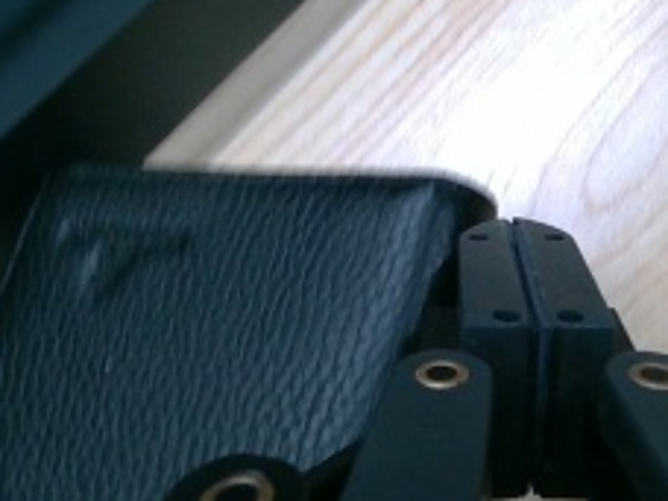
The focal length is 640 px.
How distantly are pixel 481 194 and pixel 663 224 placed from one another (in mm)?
38

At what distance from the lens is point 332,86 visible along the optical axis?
15.2 centimetres

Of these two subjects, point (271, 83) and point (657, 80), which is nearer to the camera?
point (657, 80)

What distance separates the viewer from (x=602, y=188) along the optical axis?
119 millimetres

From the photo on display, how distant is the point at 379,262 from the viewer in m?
0.102

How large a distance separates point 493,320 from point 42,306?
0.089 m

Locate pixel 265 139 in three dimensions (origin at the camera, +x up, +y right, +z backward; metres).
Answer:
(0.026, -0.015, -0.152)

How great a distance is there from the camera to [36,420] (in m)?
0.119

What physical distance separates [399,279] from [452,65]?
0.069m

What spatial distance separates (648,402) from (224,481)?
4.2cm

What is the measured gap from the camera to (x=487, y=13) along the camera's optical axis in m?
0.145

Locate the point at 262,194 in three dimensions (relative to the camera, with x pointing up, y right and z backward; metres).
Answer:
(0.010, -0.013, -0.122)

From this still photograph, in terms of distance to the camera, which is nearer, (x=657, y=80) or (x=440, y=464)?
(x=440, y=464)

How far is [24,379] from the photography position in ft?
0.403

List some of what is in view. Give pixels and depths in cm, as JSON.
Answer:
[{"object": "black case", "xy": [180, 382], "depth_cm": 11.3}]

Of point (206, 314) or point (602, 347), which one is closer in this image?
point (602, 347)

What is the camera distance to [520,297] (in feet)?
0.262

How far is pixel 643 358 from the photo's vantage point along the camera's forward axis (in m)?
0.069
